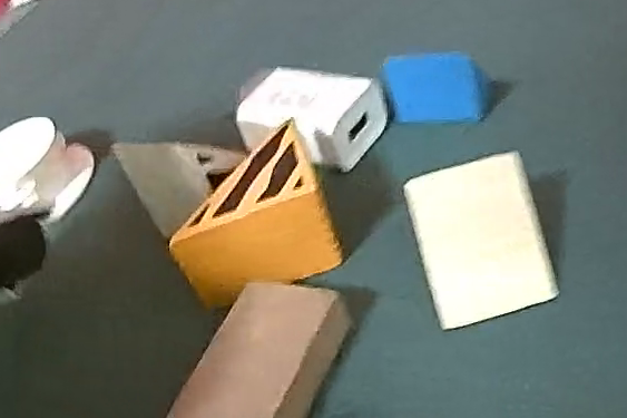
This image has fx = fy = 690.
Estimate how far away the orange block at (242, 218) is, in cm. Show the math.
Actual size ≈ 4.2 cm
Edges: (169, 244), (320, 191)
Size in the image = √((320 - 169)² + (244 - 191)²) = 160 px
Distance = focal length · actual size / size in the image = 690 · 4.2 / 160 = 18.1 cm
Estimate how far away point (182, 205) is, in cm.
20.5
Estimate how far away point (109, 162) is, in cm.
26.9
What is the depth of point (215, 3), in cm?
36.8
